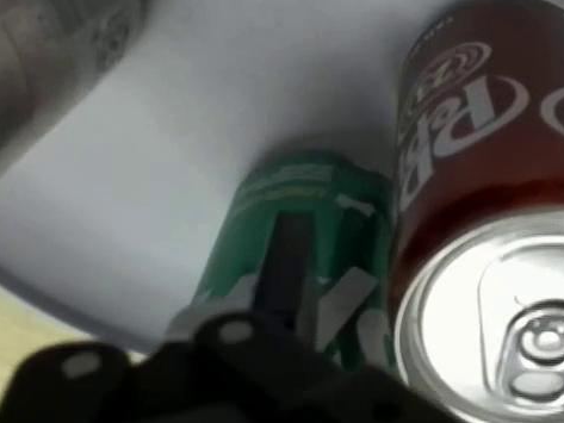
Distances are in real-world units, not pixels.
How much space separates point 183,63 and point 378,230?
0.074 metres

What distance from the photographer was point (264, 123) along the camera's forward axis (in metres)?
0.252

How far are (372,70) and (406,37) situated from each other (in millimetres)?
13

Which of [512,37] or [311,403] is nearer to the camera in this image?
[311,403]

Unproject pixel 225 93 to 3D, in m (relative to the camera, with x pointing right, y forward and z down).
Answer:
(-0.016, 0.250, -0.034)

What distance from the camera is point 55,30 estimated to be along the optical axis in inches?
7.56

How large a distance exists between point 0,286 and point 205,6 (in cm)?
11.1

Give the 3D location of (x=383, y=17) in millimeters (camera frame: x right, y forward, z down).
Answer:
(27, 229, -52)

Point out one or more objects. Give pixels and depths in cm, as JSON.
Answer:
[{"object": "green Sprite can", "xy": [320, 193], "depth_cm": 23.0}, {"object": "dark red Dr Pepper can", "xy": [469, 117], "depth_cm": 17.0}]

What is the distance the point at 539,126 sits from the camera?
6.19 inches

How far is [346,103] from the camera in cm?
24.4

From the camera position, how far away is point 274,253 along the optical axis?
0.141 metres

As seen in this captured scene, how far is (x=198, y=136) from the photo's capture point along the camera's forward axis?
0.847ft

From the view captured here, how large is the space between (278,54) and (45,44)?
72 millimetres

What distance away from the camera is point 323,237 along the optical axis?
0.701 feet

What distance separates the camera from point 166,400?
11.7 cm

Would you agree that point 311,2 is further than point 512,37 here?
Yes
